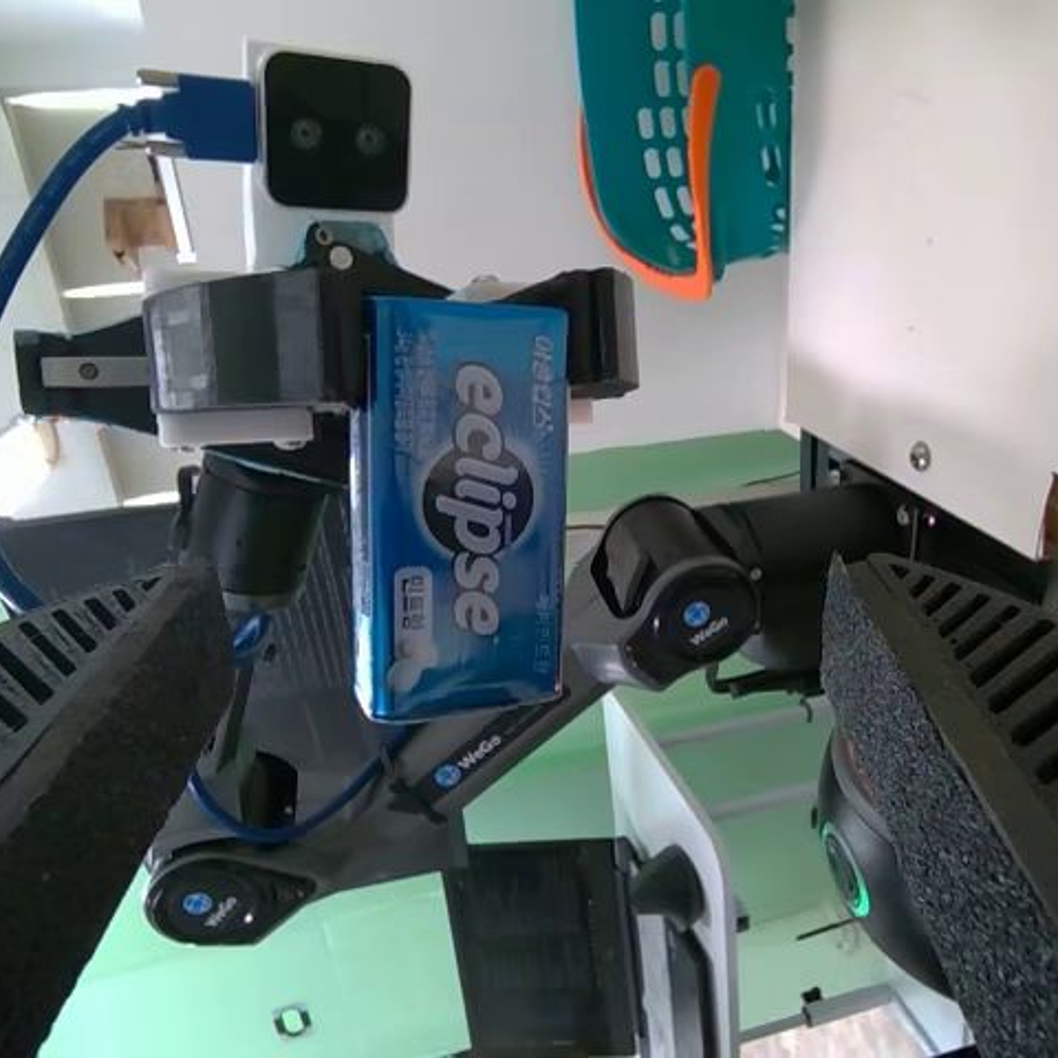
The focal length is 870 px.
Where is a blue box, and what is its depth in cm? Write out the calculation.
Location: (459, 452)
Edge pixels: (454, 714), (461, 302)
Apparent size = √((461 - 454)² + (714 - 302)²) = 412 px
Real size ≈ 7.5 cm
Distance = focal length × real size / apparent size = 870 × 7.5 / 412 = 15.8 cm
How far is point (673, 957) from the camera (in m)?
0.99
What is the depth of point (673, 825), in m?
0.99
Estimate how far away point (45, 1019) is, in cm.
7.2
